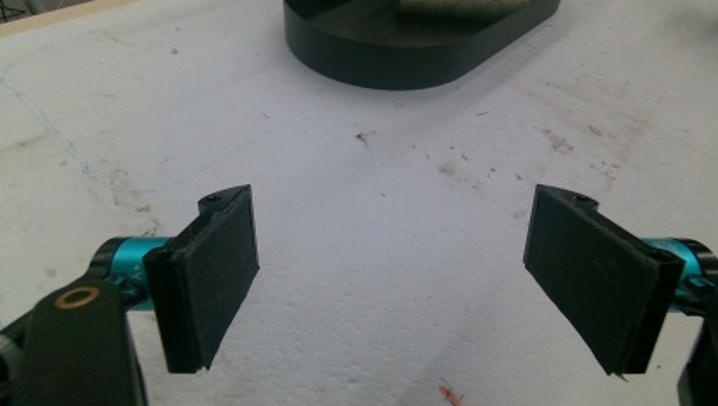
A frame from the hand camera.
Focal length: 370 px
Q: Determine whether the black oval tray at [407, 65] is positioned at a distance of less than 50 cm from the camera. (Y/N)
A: Y
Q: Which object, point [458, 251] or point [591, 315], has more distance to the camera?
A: Point [458, 251], it's more distant.
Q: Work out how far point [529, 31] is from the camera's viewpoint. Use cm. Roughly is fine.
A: It's roughly 31 cm from the lens.
